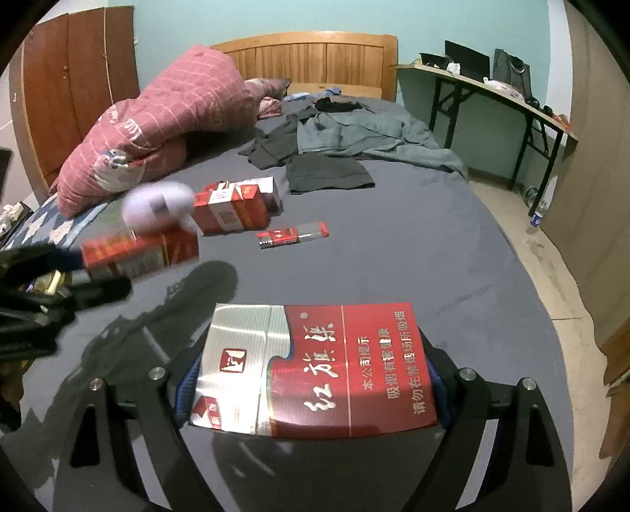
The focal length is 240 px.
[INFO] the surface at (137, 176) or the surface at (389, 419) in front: surface at (389, 419)
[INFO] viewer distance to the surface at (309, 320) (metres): 0.096
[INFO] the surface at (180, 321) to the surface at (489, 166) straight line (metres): 2.026
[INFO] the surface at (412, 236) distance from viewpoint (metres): 0.271
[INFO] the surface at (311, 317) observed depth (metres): 0.097
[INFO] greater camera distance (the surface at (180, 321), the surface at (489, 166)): surface at (489, 166)
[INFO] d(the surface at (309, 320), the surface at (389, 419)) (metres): 0.050
